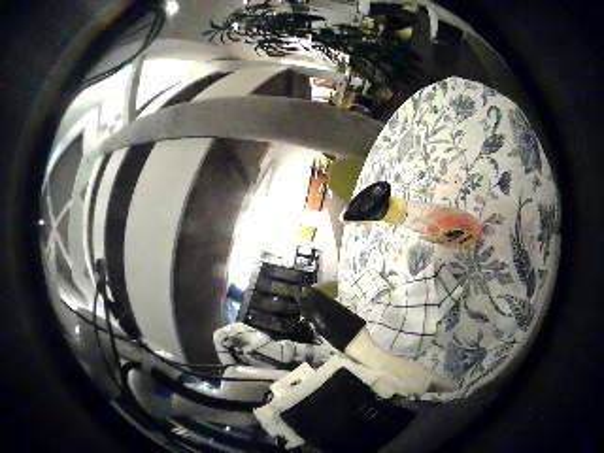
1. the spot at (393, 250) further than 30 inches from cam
no
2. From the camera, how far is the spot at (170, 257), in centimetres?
133.7 centimetres
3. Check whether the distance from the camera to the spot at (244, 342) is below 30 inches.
yes
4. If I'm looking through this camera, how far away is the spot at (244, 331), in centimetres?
56.3 centimetres
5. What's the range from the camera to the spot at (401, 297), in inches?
10.3 inches
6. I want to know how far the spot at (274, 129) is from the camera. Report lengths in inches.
57.5 inches
